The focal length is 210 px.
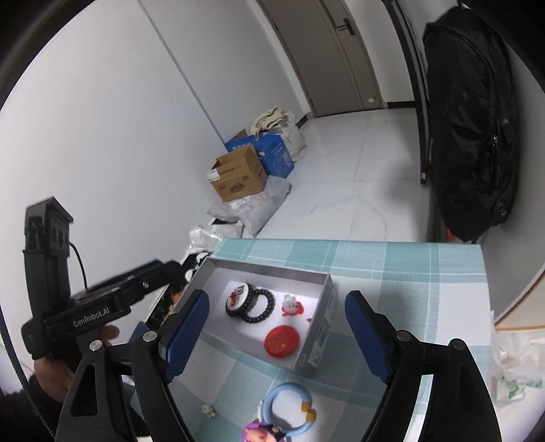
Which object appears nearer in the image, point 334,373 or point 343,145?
point 334,373

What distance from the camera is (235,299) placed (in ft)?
0.873

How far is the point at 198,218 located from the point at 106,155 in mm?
628

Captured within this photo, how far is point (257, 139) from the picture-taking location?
3.708 feet

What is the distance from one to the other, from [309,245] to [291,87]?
90.65 inches

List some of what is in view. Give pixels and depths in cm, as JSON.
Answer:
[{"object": "checked teal cloth", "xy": [375, 269], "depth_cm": 23.8}, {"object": "red badge", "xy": [282, 341], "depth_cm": 21.4}]

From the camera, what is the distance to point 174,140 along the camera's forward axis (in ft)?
3.089

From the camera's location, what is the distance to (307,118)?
221.3cm

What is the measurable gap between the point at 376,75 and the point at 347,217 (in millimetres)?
1767

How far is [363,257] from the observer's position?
257mm

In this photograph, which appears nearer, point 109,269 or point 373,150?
point 109,269

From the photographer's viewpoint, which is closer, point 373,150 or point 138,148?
point 138,148

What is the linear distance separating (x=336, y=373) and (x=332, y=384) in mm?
12

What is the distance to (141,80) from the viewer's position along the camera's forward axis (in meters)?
0.679

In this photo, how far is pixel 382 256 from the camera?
0.245 m

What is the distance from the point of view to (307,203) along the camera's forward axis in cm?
109.8

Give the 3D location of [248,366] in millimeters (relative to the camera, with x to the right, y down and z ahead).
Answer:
(-35, 155, 212)

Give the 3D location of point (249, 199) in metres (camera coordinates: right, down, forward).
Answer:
(-0.152, -0.196, 1.098)
